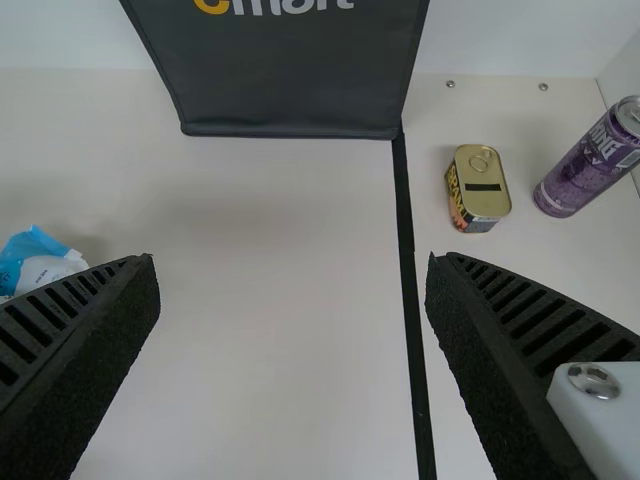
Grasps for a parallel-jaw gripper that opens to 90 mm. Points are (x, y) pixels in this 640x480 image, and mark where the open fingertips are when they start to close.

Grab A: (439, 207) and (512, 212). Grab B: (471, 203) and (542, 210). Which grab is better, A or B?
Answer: A

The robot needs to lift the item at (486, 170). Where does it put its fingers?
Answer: [[444, 224], [513, 213]]

